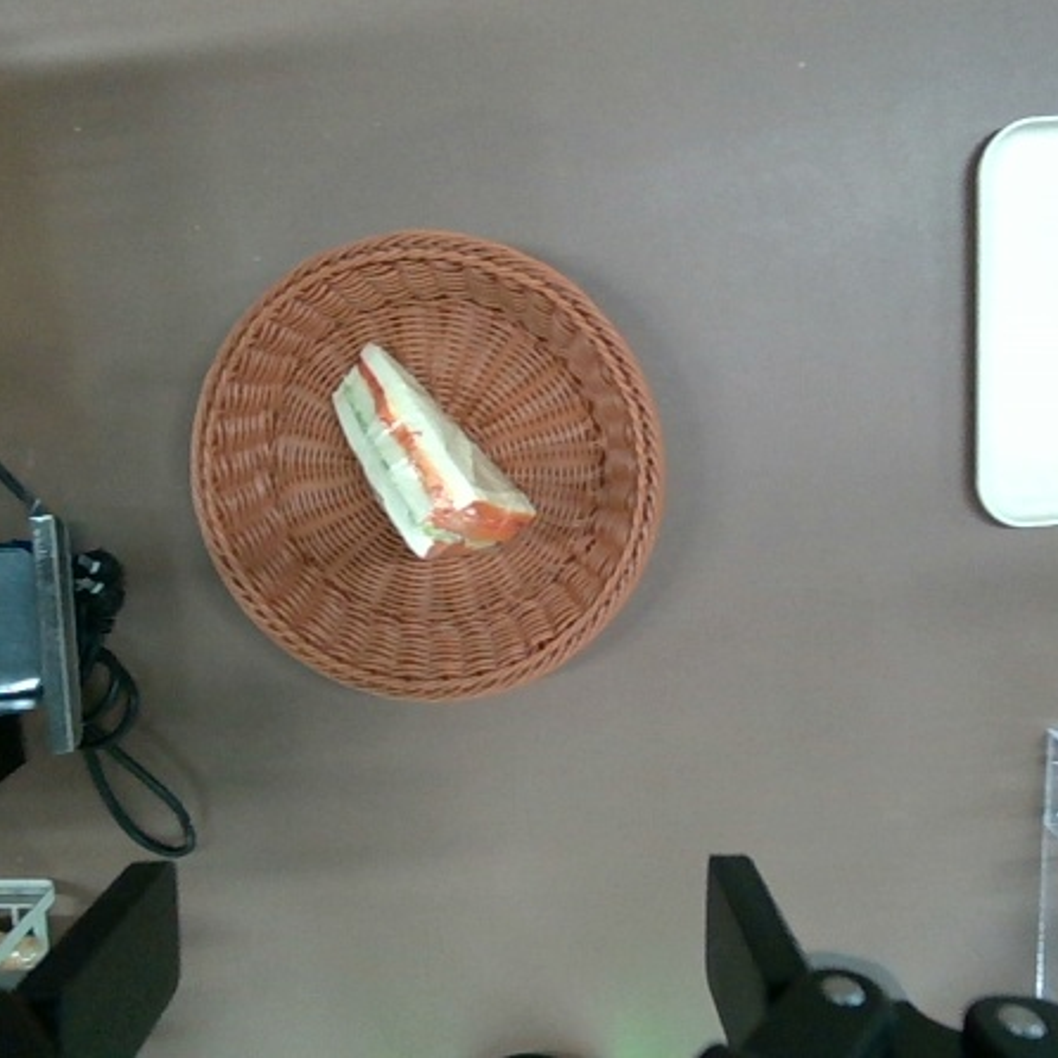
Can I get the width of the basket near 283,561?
Just about 29.5 cm.
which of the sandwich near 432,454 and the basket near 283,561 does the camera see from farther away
the basket
